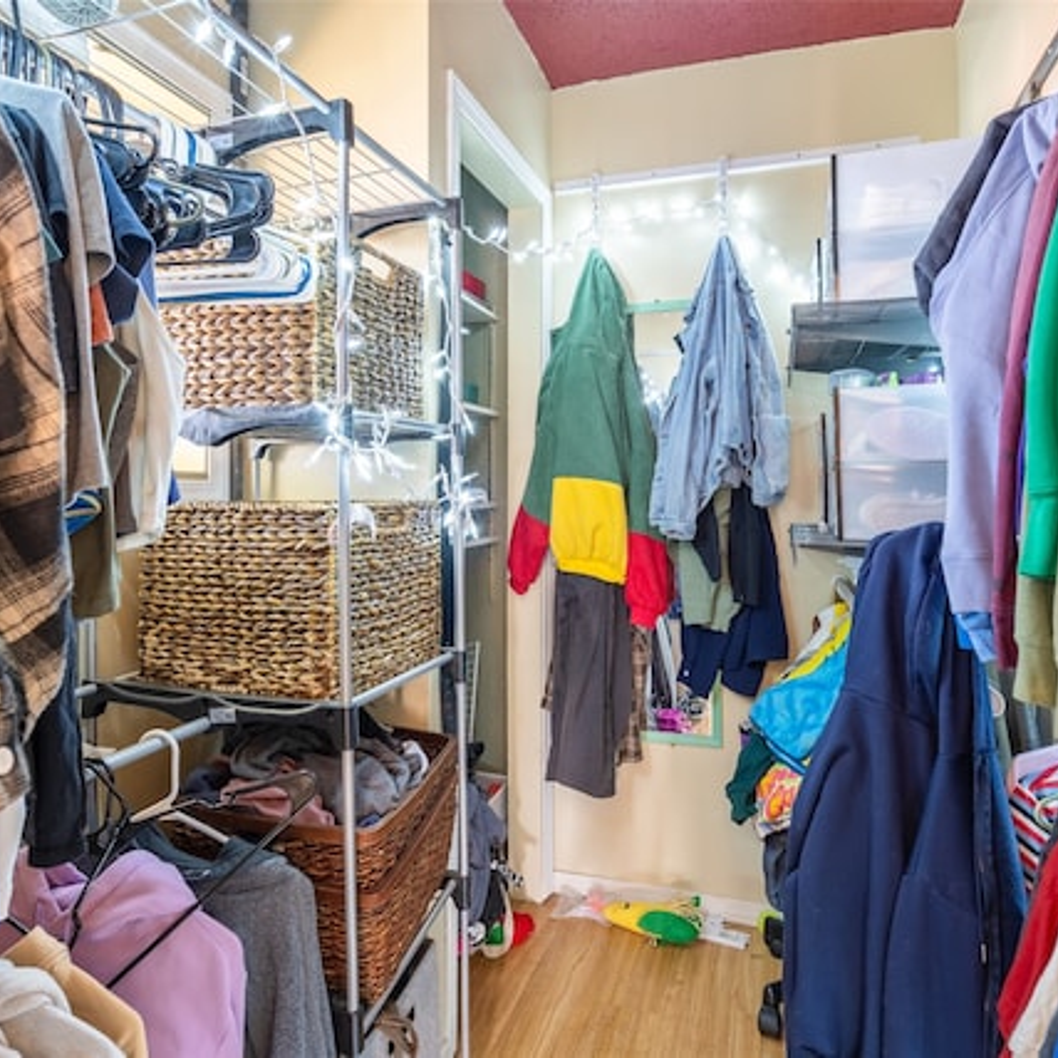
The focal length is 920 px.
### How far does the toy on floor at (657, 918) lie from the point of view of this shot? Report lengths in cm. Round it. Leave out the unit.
217

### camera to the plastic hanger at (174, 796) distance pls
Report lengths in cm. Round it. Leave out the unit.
111

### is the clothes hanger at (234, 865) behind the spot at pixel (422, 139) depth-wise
no

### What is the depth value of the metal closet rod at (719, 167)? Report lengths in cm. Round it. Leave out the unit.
219

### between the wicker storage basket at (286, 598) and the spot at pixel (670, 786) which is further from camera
spot at pixel (670, 786)

